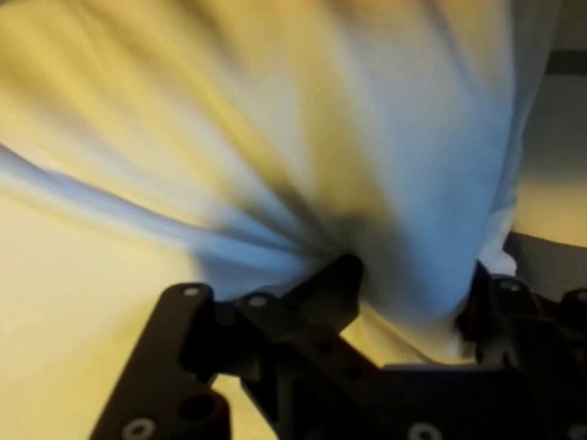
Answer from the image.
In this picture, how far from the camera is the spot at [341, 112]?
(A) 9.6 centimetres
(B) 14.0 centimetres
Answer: (B) 14.0 centimetres
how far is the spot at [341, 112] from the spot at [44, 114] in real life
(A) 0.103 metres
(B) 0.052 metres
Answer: (A) 0.103 metres
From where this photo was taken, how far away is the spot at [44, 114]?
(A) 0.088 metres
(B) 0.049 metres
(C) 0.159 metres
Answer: (C) 0.159 metres
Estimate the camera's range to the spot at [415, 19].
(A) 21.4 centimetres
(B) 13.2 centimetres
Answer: (B) 13.2 centimetres
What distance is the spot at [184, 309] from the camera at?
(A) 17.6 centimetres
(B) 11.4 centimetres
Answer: (B) 11.4 centimetres
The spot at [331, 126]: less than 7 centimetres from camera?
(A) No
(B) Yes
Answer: (A) No
